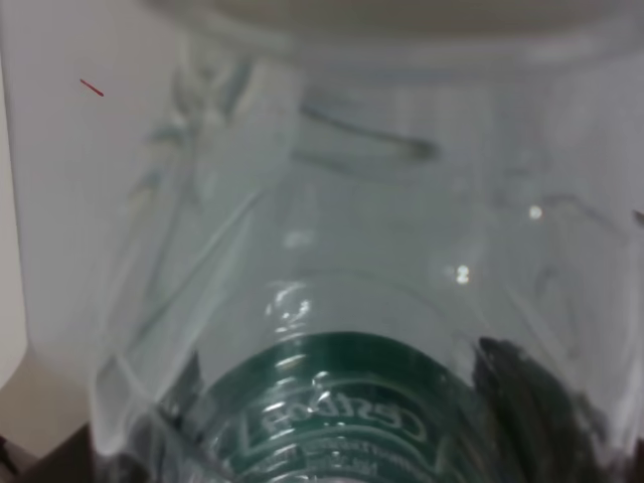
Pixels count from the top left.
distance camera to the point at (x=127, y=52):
26 centimeters
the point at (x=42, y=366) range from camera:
42 centimeters
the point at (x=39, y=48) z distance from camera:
27 centimeters
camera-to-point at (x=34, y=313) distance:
39 centimeters
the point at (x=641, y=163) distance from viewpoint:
25 centimeters
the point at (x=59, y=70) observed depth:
28 centimeters
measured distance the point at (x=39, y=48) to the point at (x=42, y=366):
23 centimeters
